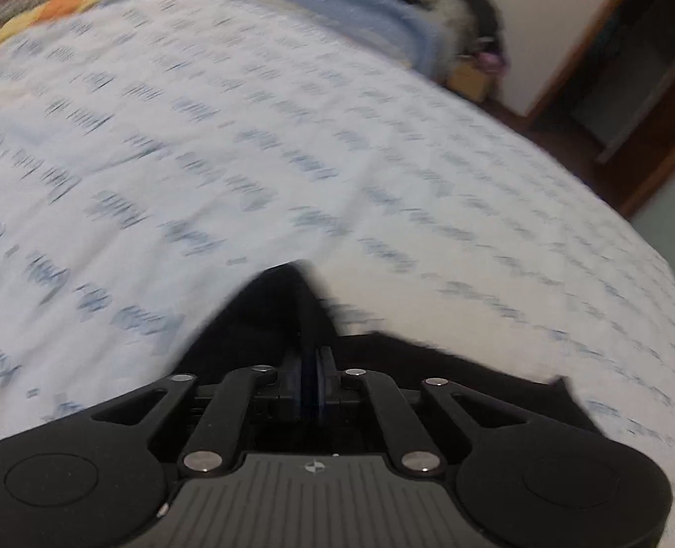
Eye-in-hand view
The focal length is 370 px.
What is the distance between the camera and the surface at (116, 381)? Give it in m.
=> 0.173m
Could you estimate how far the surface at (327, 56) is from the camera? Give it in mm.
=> 472mm
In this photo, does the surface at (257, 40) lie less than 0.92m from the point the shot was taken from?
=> Yes
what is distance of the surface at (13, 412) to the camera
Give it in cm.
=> 13.5cm
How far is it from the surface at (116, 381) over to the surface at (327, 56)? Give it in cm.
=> 49.0cm
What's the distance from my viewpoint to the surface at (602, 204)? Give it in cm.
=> 58.9cm
